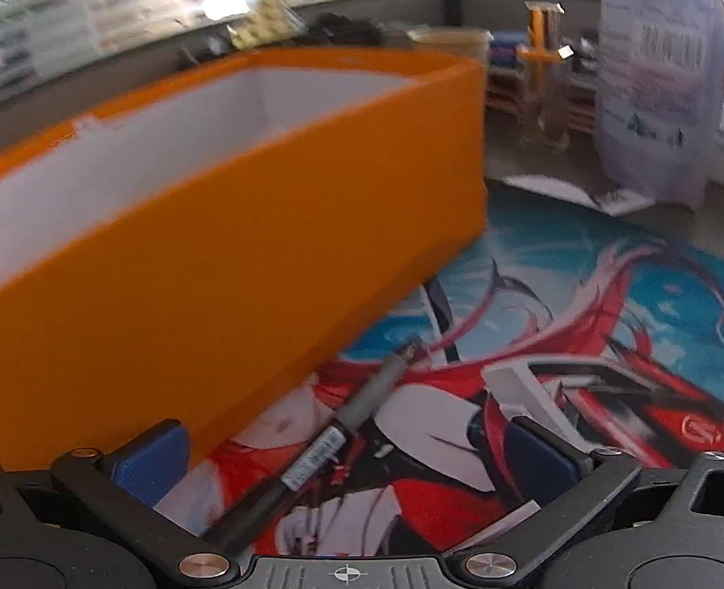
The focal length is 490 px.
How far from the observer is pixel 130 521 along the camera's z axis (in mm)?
65

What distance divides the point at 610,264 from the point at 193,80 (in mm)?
293

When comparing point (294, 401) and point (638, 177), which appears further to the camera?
point (638, 177)

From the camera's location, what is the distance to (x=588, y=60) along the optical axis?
441 millimetres

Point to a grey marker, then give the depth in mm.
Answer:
(342, 435), 173 mm

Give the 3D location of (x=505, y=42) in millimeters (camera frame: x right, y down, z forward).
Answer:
(160, -280, 476)

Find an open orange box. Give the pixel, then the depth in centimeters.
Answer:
(191, 271), 14.0 centimeters

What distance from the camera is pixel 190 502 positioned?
161 mm

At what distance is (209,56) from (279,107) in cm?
11.1

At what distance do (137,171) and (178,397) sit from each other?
20.9 cm

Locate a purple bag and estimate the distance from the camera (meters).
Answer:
(656, 48), 0.252 meters

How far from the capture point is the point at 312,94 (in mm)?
319

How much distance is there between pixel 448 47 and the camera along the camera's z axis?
1.227 ft

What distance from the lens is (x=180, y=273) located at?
5.39 inches

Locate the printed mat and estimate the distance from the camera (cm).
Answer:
(643, 311), 21.5 cm

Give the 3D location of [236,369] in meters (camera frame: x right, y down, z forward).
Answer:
(-0.045, 0.027, 0.169)

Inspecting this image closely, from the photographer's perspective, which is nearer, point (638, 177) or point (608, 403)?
point (608, 403)

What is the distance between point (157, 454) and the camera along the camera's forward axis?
0.379 ft

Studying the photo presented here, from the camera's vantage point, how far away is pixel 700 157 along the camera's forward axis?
0.27 metres

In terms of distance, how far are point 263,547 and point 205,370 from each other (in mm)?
63
